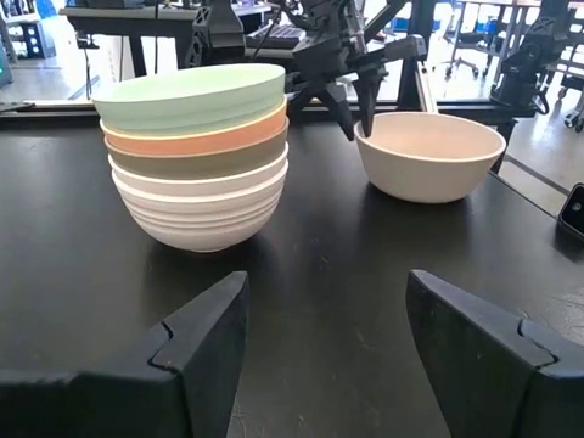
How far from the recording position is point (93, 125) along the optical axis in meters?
0.666

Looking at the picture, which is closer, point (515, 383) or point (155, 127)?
point (515, 383)

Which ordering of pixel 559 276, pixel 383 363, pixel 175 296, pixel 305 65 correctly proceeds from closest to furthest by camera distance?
pixel 383 363, pixel 175 296, pixel 559 276, pixel 305 65

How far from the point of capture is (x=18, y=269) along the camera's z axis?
0.341 m

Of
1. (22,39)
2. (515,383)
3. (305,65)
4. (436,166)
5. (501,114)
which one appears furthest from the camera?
(22,39)

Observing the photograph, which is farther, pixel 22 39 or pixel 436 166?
pixel 22 39

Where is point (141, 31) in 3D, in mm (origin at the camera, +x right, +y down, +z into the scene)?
(-433, -542, 1132)

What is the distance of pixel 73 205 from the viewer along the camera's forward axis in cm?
44.0

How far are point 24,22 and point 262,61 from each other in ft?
18.234

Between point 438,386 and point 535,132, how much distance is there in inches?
163.93

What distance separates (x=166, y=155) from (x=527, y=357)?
26.3cm

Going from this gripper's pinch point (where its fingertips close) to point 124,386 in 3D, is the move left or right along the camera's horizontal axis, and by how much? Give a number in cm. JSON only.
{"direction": "left", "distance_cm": 2.9}

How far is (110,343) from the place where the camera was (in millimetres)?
275

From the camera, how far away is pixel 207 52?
24.99 inches

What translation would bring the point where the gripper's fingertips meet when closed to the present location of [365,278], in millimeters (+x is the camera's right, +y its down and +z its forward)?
(54, 31, 234)

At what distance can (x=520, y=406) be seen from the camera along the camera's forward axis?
0.201 feet

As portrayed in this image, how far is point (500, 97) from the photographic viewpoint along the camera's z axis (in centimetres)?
81.8

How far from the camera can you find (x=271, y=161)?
1.069 feet

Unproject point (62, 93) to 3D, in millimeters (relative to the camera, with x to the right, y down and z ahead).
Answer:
(-2443, -1342, 4177)

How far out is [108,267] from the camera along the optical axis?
1.142ft

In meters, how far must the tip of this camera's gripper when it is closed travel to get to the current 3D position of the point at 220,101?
0.197

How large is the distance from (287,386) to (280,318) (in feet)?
0.197

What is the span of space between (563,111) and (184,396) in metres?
5.049

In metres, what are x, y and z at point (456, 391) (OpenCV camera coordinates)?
(0.034, 0.035, 0.080)

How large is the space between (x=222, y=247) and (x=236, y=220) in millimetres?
37

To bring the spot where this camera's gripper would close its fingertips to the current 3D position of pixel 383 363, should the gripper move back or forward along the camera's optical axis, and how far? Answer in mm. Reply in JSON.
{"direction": "forward", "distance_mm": 157}

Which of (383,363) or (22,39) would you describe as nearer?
(383,363)
